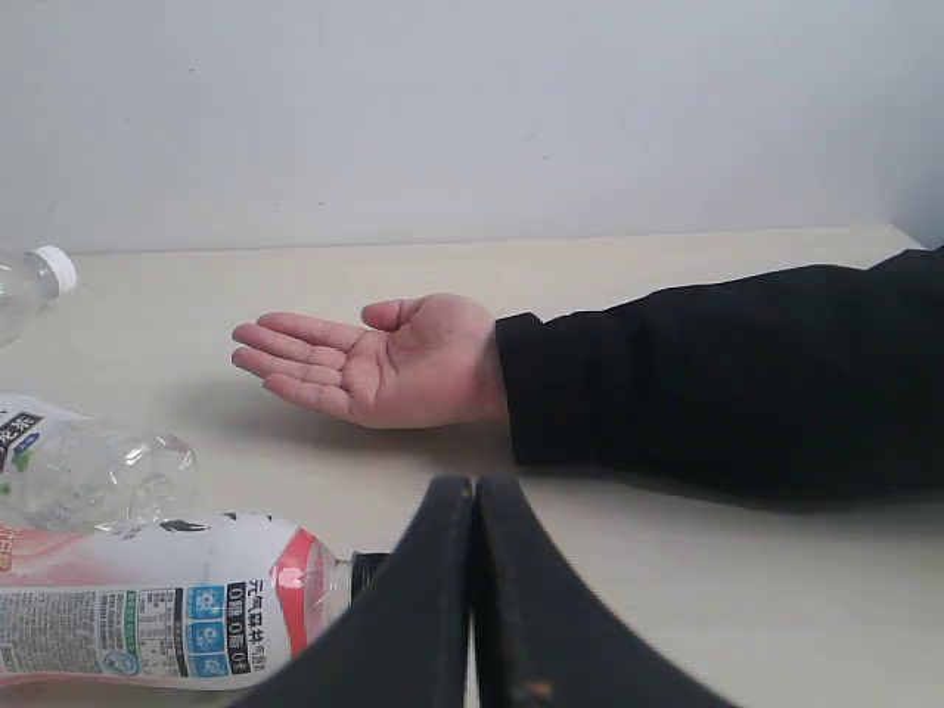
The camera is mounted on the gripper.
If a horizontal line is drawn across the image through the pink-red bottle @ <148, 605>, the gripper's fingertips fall above it.
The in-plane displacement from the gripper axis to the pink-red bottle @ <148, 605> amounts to 10.9cm to the left and 10.2cm down.
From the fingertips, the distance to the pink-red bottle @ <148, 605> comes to 18.0cm.
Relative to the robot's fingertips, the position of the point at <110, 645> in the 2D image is lower.
